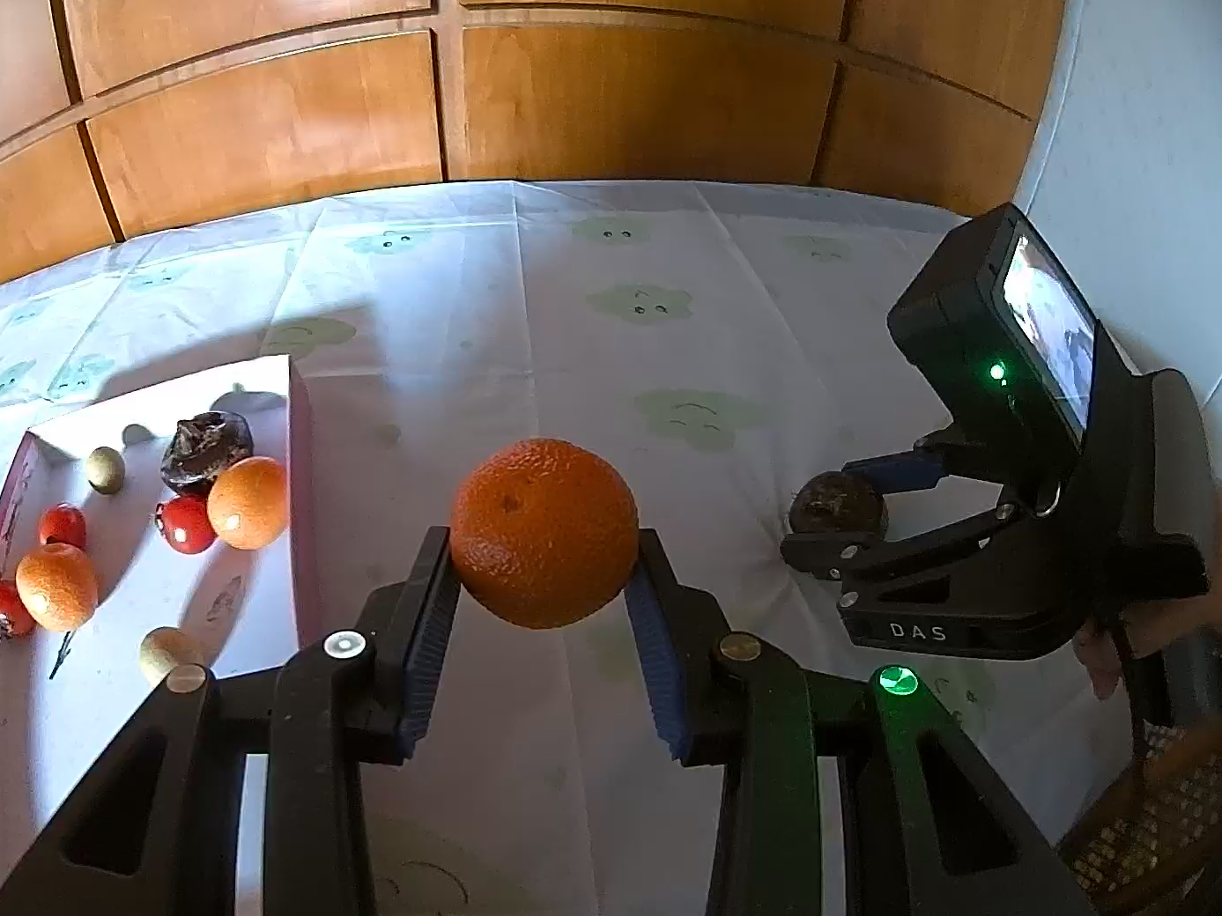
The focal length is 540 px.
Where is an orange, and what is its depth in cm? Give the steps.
Pixel: (545, 518)
Edge pixels: (466, 589), (621, 478)
Size in pixels = √((621 − 466)² + (589 − 478)²) = 191 px
Actual size ≈ 3.7 cm
Depth = focal length × actual size ÷ size in pixels = 540 × 3.7 ÷ 191 = 10.5 cm
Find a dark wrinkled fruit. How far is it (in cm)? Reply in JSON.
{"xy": [208, 443], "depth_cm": 20.6}
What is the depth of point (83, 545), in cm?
18.5
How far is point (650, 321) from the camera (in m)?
0.321
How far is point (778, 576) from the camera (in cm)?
20.2
